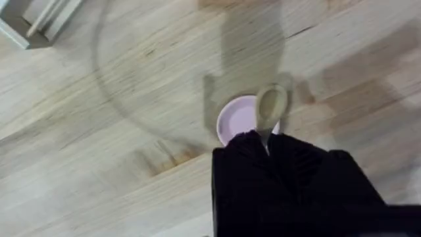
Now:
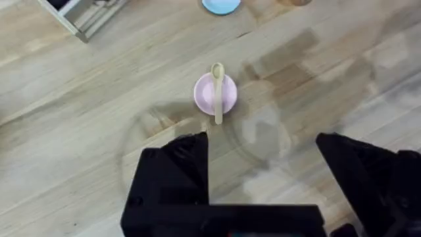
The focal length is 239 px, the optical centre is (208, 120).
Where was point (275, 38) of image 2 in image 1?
[354, 37]
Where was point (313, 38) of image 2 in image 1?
[417, 37]
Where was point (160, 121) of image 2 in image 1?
[170, 156]
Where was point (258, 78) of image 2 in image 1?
[314, 100]
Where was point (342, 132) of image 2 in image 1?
[413, 173]
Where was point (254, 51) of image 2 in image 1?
[314, 60]
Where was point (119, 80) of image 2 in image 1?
[109, 103]
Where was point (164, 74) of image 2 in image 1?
[174, 94]
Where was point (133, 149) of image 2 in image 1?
[137, 187]
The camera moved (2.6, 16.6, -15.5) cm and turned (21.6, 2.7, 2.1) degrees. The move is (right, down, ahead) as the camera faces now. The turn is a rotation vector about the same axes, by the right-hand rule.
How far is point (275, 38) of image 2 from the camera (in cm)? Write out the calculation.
Same point in image 1: (354, 37)
Lens distortion: small
Corrected for the turn = (354, 37) rotated by (-21.6, -2.7, -2.1) degrees = (330, 126)
Shift in y = 126 − 38 = 88 px
Pixels from centre = 126 − 120 = 6 px
Depth = (focal length × move down − pixels from centre × move ahead) ÷ shift = (239 × 16.6 − 6 × (-15.5)) ÷ 88 = (3967.4 − (-93)) ÷ 88 = 4060.4 ÷ 88 = 46.1 cm
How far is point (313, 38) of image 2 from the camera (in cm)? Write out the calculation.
Same point in image 1: (417, 37)
Lens distortion: small
Corrected for the turn = (417, 37) rotated by (-21.6, -2.7, -2.1) degrees = (385, 125)
Shift in y = 125 − 38 = 87 px
Pixels from centre = 125 − 120 = 5 px
Depth = (focal length × move down − pixels from centre × move ahead) ÷ shift = (239 × 16.6 − 5 × (-15.5)) ÷ 87 = (3967.4 − (-77.5)) ÷ 87 = 4044.9 ÷ 87 = 46.5 cm
